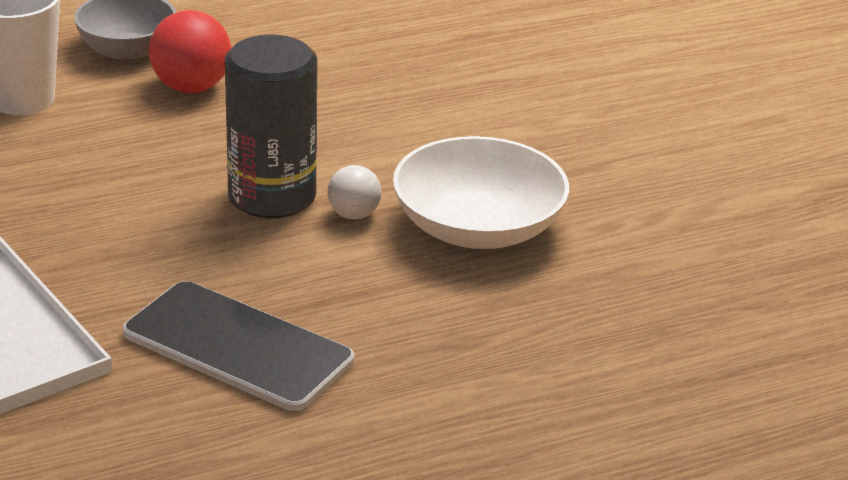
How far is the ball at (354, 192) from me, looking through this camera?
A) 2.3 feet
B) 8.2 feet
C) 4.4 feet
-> C)
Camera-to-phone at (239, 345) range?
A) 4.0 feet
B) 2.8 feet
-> A)
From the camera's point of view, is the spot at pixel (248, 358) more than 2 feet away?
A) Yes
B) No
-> A)
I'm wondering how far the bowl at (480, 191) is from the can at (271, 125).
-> 0.6 feet.
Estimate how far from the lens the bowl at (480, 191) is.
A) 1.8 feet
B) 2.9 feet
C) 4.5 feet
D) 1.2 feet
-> C)
